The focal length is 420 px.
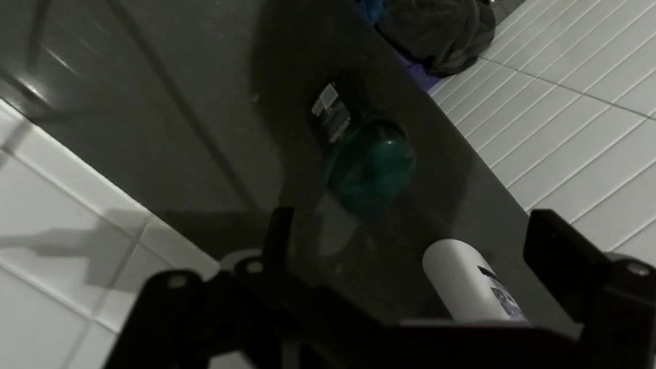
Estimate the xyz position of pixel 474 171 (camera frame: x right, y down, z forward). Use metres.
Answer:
(0.120, -0.011, 0.346)

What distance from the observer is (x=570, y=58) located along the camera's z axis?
2.857ft

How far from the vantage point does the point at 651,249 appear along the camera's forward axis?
1.648ft

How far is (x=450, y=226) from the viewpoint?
366 millimetres

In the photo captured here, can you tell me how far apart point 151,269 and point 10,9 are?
0.610 feet

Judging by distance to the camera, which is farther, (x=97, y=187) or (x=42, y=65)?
(x=97, y=187)

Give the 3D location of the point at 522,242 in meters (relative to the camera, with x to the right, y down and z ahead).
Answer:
(0.177, 0.053, 0.384)

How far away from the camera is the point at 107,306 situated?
250 mm

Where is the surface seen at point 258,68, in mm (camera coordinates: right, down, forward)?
(-48, -80, 290)

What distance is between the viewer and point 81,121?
297 mm

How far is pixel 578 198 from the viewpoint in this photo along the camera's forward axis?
625mm

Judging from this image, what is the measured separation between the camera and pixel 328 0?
0.28 meters

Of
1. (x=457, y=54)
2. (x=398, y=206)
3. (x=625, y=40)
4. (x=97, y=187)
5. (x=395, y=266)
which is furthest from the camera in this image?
(x=457, y=54)

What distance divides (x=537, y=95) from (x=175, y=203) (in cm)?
79.3

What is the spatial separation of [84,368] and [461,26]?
3.736 ft

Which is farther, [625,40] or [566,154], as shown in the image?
[625,40]

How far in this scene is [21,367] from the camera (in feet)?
0.66

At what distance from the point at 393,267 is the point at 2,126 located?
0.31 m

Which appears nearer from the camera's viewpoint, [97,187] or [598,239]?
[97,187]

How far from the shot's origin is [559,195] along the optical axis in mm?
653

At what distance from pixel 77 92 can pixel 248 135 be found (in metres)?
0.12

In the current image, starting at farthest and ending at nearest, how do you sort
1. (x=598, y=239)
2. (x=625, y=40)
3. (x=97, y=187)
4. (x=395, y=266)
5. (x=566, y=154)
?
(x=625, y=40) → (x=566, y=154) → (x=598, y=239) → (x=395, y=266) → (x=97, y=187)

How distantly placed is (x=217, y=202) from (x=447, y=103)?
917 millimetres
